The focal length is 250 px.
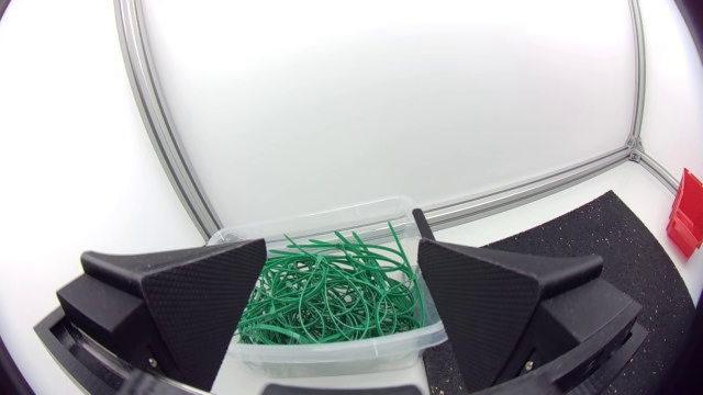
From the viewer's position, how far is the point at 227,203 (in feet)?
1.596

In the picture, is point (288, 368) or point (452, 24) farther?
point (452, 24)

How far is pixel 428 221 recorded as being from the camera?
0.461 metres

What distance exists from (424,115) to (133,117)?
0.514m

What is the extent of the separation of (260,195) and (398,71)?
34.4cm

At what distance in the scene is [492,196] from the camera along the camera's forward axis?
1.504ft

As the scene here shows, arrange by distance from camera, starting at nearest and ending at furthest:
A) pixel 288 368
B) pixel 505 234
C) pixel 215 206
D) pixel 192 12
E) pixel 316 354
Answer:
pixel 316 354 → pixel 288 368 → pixel 192 12 → pixel 505 234 → pixel 215 206

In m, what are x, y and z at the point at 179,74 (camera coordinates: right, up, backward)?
(-0.291, 0.189, -0.351)

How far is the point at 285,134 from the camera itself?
0.419 metres

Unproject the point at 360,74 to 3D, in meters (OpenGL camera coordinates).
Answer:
(0.031, 0.167, -0.372)

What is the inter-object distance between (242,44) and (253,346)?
407 mm

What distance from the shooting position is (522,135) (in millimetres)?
423

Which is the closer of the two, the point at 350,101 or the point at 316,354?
the point at 316,354

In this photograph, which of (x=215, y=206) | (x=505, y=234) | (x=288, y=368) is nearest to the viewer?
(x=288, y=368)

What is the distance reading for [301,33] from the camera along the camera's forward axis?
33.6cm

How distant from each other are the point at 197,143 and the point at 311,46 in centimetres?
27.7

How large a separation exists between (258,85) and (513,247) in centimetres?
52.6

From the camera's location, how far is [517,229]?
403 mm

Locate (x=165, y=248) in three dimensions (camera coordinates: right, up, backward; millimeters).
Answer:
(-310, -123, -348)

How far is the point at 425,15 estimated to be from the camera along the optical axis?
1.052 feet

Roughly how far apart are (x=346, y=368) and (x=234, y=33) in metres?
0.501

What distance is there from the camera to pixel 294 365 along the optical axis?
226 millimetres

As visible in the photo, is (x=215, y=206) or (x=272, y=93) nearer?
(x=272, y=93)
